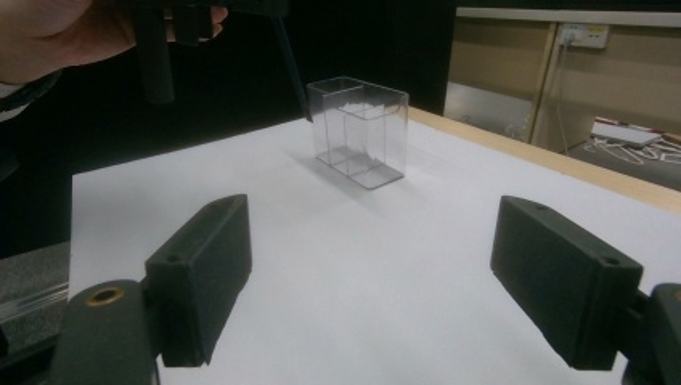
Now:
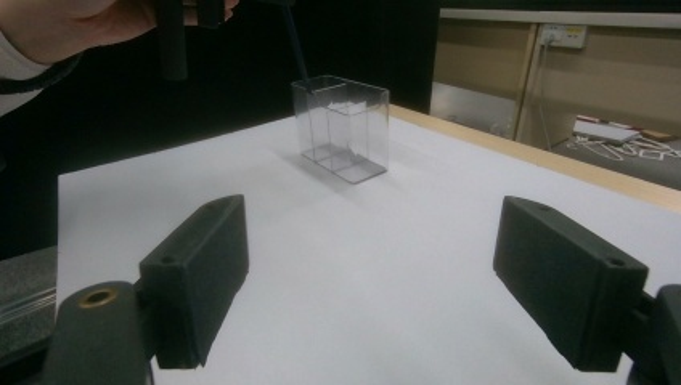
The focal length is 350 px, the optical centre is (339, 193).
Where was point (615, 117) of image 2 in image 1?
[634, 119]
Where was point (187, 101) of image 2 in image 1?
[200, 100]
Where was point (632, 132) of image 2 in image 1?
[653, 135]
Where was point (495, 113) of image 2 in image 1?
[510, 114]
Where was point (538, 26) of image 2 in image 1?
[558, 25]
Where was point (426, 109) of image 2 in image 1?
[440, 111]
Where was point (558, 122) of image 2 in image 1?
[575, 124]
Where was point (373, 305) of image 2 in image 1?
[391, 320]
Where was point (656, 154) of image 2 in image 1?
[677, 158]
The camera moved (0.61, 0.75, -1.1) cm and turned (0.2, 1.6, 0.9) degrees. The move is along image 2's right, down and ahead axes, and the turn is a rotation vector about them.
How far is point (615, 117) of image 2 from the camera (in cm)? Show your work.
In image 1: (634, 119)
Lens distortion: small
Without the rotation = (634, 119) rotated by (-0.2, -1.6, -0.9) degrees = (616, 117)
Shift in x = 616 - 615 = 1 px, too small to triangulate
Depth by eye: about 134.7 cm
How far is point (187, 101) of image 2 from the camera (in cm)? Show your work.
In image 1: (200, 100)
Lens distortion: small
Without the rotation = (200, 100) rotated by (-0.2, -1.6, -0.9) degrees = (187, 103)
Shift in y = 103 - 101 = 2 px, too small to triangulate
Depth by eye: about 100.8 cm
